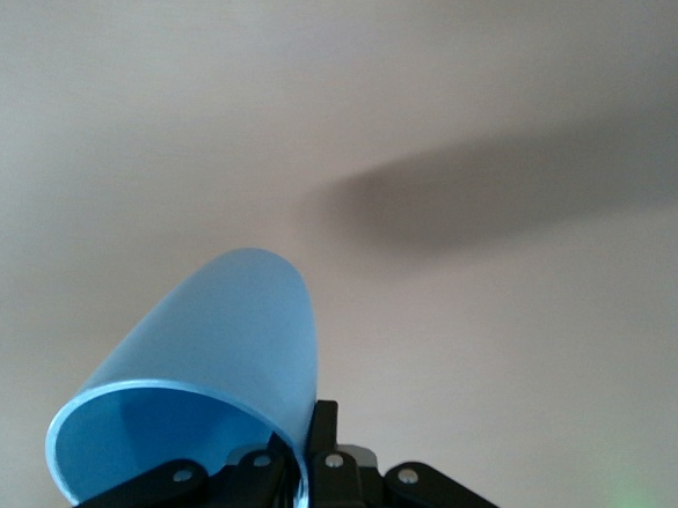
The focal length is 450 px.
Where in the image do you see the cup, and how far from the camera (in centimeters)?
(211, 367), 11.9 centimeters

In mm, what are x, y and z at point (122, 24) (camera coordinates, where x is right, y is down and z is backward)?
(-121, -128, -252)

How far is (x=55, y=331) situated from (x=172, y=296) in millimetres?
340

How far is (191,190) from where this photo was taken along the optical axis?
0.306m

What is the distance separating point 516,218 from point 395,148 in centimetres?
8.9

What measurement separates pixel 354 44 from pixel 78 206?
0.759ft

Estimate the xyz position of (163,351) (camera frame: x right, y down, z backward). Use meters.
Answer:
(-0.048, 0.027, -0.123)

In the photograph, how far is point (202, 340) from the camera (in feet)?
0.420

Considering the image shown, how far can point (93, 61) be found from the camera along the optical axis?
266 mm

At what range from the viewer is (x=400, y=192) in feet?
0.936

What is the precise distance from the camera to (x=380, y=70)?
0.804 ft

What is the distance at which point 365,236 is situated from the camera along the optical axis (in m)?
0.307

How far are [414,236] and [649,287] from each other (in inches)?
6.36

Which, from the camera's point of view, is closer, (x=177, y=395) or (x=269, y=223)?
(x=177, y=395)

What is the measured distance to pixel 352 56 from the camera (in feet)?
0.798

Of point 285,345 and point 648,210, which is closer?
point 285,345

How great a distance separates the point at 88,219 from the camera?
335mm

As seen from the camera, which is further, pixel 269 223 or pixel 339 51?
pixel 269 223
